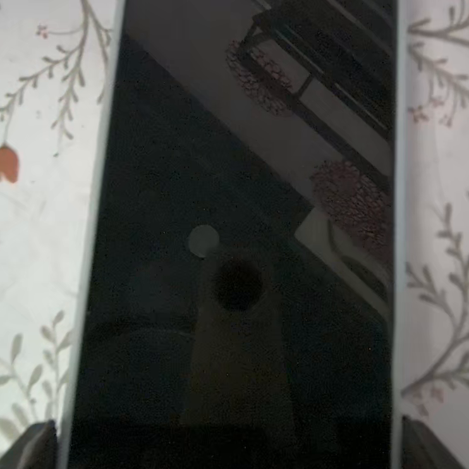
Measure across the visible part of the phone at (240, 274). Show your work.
Physical size ≈ 7.2 cm
Endpoints: (86, 266), (393, 282)
Apparent size = √((393 − 86)² + (282 − 266)²) = 307 px
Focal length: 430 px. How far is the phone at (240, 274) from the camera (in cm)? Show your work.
Distance from the camera = focal length × physical size / apparent size = 430 × 7.2 / 307 = 10.1 cm
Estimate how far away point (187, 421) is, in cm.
9.5
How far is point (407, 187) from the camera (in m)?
0.11
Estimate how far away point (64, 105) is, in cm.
13.0
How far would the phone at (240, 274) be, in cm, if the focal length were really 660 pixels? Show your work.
Distance from the camera = focal length × physical size / apparent size = 660 × 7.2 / 307 = 15.5 cm
